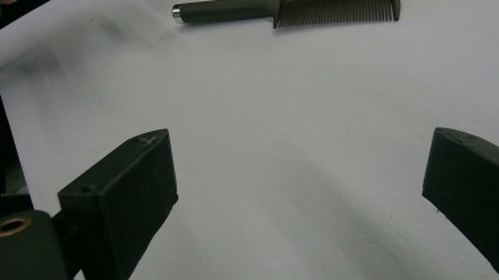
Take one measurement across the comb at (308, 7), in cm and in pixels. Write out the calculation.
Actual size ~ 21.6 cm
Edge pixels: (173, 16), (399, 2)
Size in the image = sqrt((399 - 173)**2 + (16 - 2)**2) = 226 px
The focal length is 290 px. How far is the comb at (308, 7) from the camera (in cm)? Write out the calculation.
Distance from the camera = focal length * actual size / size in the image = 290 * 21.6 / 226 = 27.7 cm
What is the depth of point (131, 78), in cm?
27.7
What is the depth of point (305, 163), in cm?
17.5
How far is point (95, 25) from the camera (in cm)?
36.7
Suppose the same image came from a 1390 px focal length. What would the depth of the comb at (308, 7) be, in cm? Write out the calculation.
Distance from the camera = focal length * actual size / size in the image = 1390 * 21.6 / 226 = 132.8 cm
